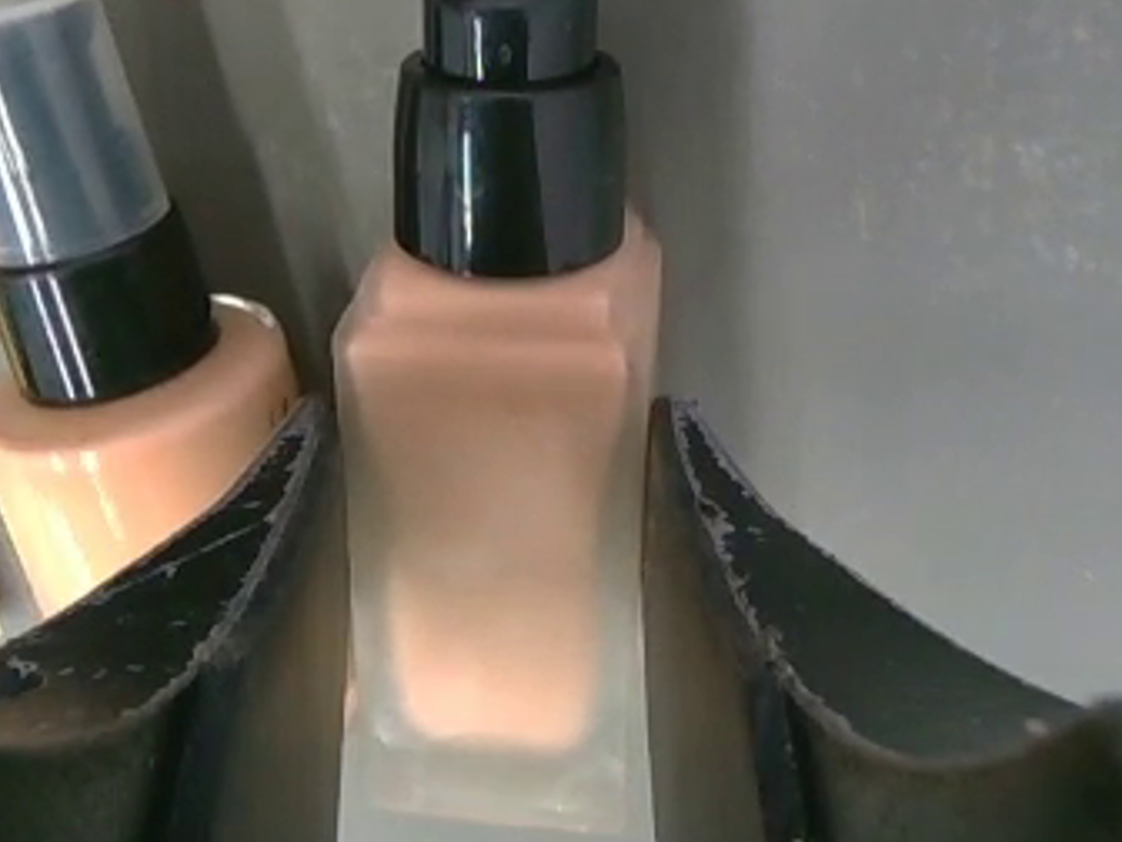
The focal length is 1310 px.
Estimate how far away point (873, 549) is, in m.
0.169
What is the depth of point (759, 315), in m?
0.158
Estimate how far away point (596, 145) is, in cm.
13.1
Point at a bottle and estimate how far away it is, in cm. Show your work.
Location: (499, 335)
Opposite edges: (337, 363), (650, 385)
Size in pixels = √((650 − 337)² + (385 − 363)²) = 314 px
True size ≈ 3.2 cm
Distance = focal length × true size ÷ size in pixels = 1310 × 3.2 ÷ 314 = 13.4 cm
